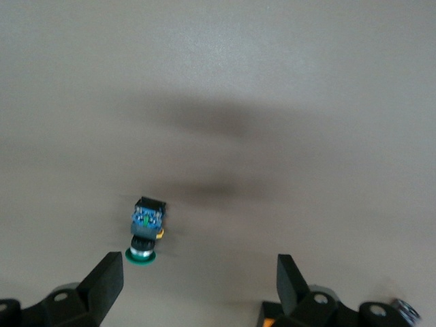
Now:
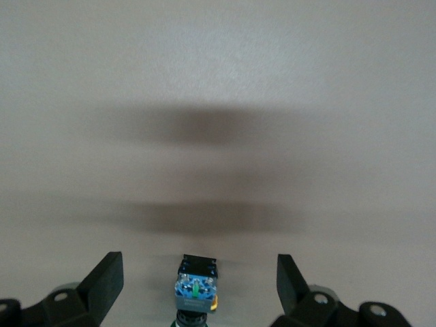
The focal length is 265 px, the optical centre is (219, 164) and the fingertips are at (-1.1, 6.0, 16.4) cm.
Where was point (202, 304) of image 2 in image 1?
[150, 232]
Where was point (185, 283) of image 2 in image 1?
[138, 214]
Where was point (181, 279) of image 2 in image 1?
[136, 211]
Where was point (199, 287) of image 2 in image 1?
[149, 219]
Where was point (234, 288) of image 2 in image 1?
[181, 227]
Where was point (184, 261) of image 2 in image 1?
[141, 200]
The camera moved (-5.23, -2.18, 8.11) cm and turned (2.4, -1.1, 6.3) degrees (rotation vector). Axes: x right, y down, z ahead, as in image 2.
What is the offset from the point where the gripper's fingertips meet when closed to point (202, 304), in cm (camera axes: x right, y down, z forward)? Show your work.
In image 1: (150, 232)
Lens distortion: small
With the camera's turn undone = (150, 232) rotated by (-2.4, 1.1, -6.3) degrees = (163, 251)
Parallax in y = 251 − 304 = -53 px
Pixels from centre = 251 − 164 = 87 px
Depth = (focal length × move down − pixels from centre × move ahead) ÷ parallax = (265 × (-2.18) − 87 × 8.11) ÷ (-53) = (-577.7 − 705.57) ÷ (-53) = -1283.27 ÷ (-53) = 24.2 cm
Right of the camera ≈ -1.6 cm
Down from the camera ≈ 13.0 cm
Offset = (right, down, depth) − fingertips = (-1.6, 13.0, 24.2) − (-1.1, 6.0, 16.4) = (-0.5, 7.0, 7.8) cm
Is that point where the fingertips would close? no
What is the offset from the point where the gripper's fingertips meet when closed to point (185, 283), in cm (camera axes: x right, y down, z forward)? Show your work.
In image 1: (138, 214)
Lens distortion: small
With the camera's turn undone = (138, 214) rotated by (-2.4, 1.1, -6.3) degrees = (149, 234)
Parallax in y = 234 − 283 = -49 px
Pixels from centre = 234 − 164 = 70 px
Depth = (focal length × move down − pixels from centre × move ahead) ÷ parallax = (265 × (-2.18) − 70 × 8.11) ÷ (-49) = (-577.7 − 567.7) ÷ (-49) = -1145.4 ÷ (-49) = 23.4 cm
Right of the camera ≈ -3.1 cm
Down from the camera ≈ 10.7 cm
Offset = (right, down, depth) − fingertips = (-3.1, 10.7, 23.4) − (-1.1, 6.0, 16.4) = (-2.0, 4.7, 7.0) cm
Is that point where the fingertips would close? no
